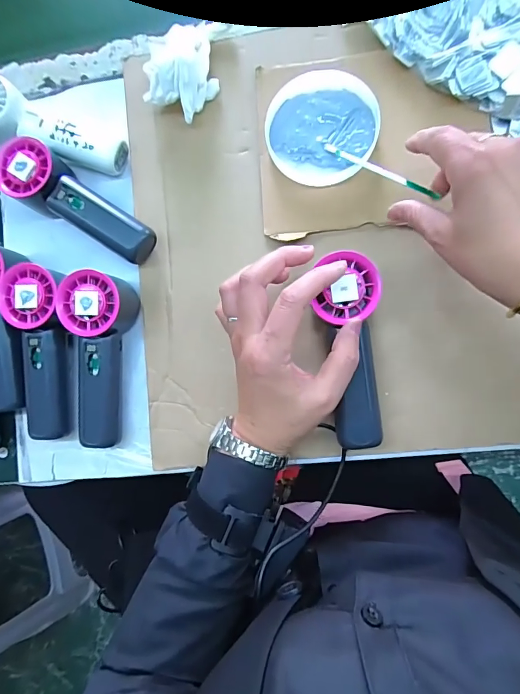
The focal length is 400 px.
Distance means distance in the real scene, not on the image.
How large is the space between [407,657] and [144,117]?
470mm

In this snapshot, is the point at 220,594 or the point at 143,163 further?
the point at 143,163

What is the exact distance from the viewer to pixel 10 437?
0.403 metres

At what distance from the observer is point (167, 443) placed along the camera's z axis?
37.6 centimetres

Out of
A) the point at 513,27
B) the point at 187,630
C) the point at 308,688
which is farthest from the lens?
the point at 513,27

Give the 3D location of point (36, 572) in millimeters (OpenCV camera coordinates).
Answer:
(-670, 673, 1212)

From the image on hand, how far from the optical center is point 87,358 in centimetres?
35.9

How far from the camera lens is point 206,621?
0.997 ft

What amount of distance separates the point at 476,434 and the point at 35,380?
39.2 cm

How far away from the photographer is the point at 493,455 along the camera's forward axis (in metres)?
1.005

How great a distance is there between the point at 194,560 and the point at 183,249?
271 mm

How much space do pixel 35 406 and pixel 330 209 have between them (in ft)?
1.065

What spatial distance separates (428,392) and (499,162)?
0.615 feet

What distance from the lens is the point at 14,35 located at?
0.707m

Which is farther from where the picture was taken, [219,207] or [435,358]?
[219,207]

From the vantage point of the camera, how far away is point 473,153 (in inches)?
9.44

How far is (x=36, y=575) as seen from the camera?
1207 millimetres

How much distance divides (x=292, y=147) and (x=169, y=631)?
0.415 m

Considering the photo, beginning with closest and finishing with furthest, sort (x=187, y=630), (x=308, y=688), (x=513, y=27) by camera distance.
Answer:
(x=308, y=688)
(x=187, y=630)
(x=513, y=27)

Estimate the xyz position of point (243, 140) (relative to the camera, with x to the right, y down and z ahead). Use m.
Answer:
(-0.016, -0.201, 0.394)

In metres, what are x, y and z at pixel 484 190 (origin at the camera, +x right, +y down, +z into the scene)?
(0.135, -0.094, 0.243)

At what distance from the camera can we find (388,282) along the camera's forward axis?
0.352 m
